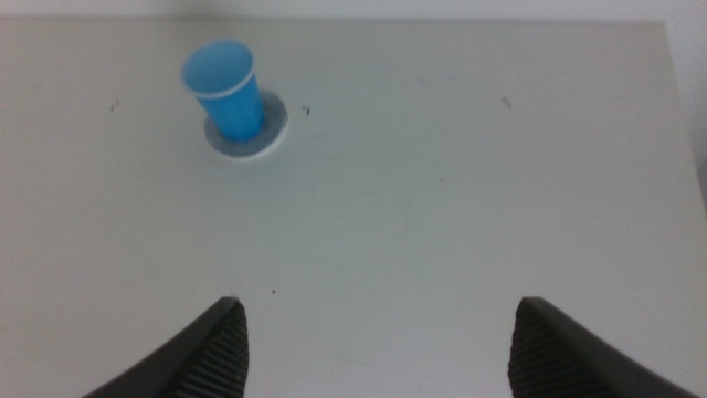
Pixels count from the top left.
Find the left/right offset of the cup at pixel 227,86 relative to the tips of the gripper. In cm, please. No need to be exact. left 12
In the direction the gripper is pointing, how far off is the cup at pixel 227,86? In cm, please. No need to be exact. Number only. 36
